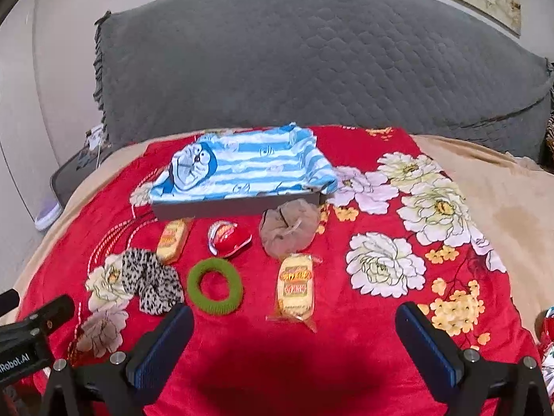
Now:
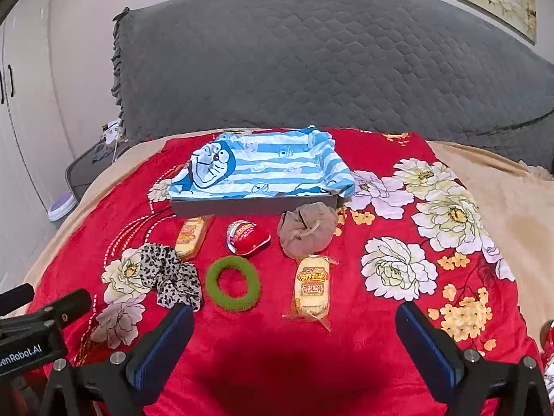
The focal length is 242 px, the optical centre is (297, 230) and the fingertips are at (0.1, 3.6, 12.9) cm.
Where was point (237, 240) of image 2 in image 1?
[218, 241]
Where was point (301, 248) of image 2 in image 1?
[283, 247]
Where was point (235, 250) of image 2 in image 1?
[216, 252]
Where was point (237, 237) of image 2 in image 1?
[217, 238]
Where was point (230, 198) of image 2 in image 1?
[211, 199]
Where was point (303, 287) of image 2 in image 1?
[286, 287]
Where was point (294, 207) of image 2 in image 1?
[275, 206]
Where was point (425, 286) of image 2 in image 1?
[413, 281]
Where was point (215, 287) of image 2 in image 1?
[196, 290]
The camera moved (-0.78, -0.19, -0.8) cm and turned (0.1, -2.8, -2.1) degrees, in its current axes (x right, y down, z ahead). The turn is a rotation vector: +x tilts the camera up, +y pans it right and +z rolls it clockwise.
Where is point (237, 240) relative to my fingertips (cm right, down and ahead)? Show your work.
Same point in image 1: (218, 241)
Lens distortion: small
Without the rotation = (218, 241) rotated by (-0.1, 2.8, 2.1) degrees = (231, 239)
Shift in x = 231 - 237 = -6 px, too small to triangulate
Depth by eye ≈ 32.6 cm
Right of the camera ≈ -8.3 cm
Down from the camera ≈ 1.4 cm
From the fingertips = (right, down, depth) - fingertips = (-8.3, 1.4, 32.6) - (0.1, 3.6, 12.9) = (-8.4, -2.2, 19.7) cm
If I closed now, would that point be between the fingertips? no
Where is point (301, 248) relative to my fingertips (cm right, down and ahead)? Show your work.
Same point in image 1: (283, 247)
Lens distortion: small
Without the rotation = (283, 247) rotated by (-0.1, 2.8, 2.1) degrees = (294, 247)
Shift in x = 294 - 301 = -7 px, too small to triangulate
Depth by eye ≈ 30.8 cm
Right of the camera = (x - centre x) · depth / focal length = (301 - 297) · 30.8 / 242 = 0.5 cm
Down from the camera = (y - centre y) · depth / focal length = (248 - 230) · 30.8 / 242 = 2.3 cm
From the fingertips = (right, down, depth) - fingertips = (0.5, 2.3, 30.8) - (0.1, 3.6, 12.9) = (0.4, -1.3, 17.9) cm
If I closed now, would that point be between the fingertips? no
